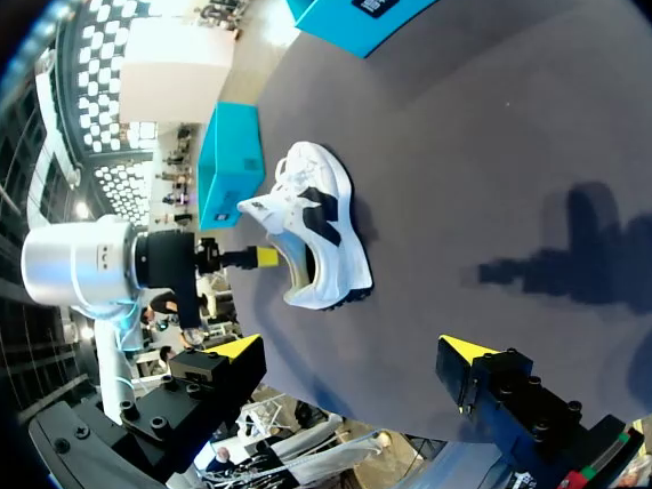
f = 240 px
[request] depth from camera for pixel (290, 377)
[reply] Pixel (290, 377) appears at a camera distance of 64.2 cm.
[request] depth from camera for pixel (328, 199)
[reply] Pixel (328, 199) appears at a camera distance of 35.7 cm.
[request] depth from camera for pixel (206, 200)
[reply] Pixel (206, 200) appears at a camera distance of 85.7 cm.
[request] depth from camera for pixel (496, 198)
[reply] Pixel (496, 198) appears at a camera distance of 20.4 cm.
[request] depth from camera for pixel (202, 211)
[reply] Pixel (202, 211) appears at a camera distance of 83.9 cm.
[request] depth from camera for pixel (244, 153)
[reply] Pixel (244, 153) appears at a camera distance of 61.7 cm.
